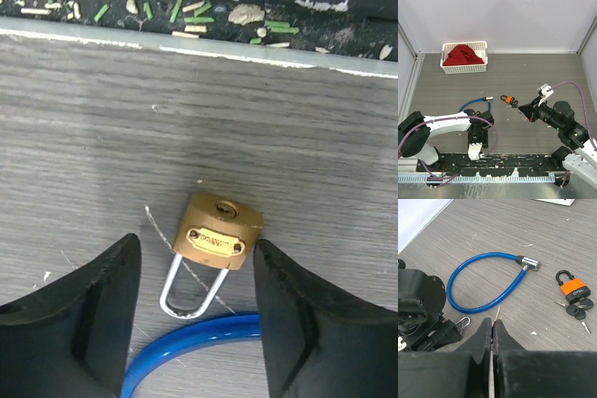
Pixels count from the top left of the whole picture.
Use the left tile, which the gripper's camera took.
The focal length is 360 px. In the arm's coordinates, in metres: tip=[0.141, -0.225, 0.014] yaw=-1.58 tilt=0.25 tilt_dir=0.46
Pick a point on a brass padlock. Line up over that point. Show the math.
Brass padlock: at (218, 232)
Going straight down, the gripper lands at: (194, 243)
Error right in the image ≈ 0.010 m
Error up in the image ≈ 0.014 m
Image right, in the arm's axes = (cos(yaw), sin(yaw)) = (cos(-1.58), sin(-1.58)) = (-0.009, -1.000)
Image up, in the arm's axes = (-sin(yaw), cos(yaw)) = (1.000, -0.009)
Move = error right · image right + error up · image up = 0.010 · (-0.009, -1.000) + 0.014 · (1.000, -0.009) = (0.014, -0.010) m
Goal = tip + move = (0.141, -0.225) + (0.014, -0.010) = (0.155, -0.235) m
Distance to move = √(0.014² + (-0.010)²) = 0.017 m
Lined up to begin with (within 0.02 m)? 0.017 < 0.02, so yes
